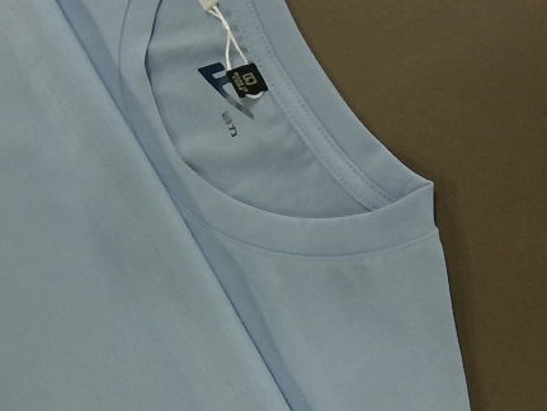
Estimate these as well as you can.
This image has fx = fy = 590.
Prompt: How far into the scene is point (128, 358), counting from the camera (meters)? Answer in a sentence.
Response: Looking through the camera, point (128, 358) is about 0.299 meters away.

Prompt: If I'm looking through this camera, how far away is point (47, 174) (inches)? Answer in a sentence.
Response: Point (47, 174) is at a depth of 12.4 inches.

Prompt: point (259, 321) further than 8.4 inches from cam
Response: yes

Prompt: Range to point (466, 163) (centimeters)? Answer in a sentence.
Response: Point (466, 163) has a depth from the camera of 23.7 centimeters.

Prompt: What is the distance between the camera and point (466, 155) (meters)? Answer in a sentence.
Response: The distance from the camera to point (466, 155) is 0.237 meters.

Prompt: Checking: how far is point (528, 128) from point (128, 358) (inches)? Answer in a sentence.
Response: Point (128, 358) lies at a distance from point (528, 128) of about 8.4 inches.

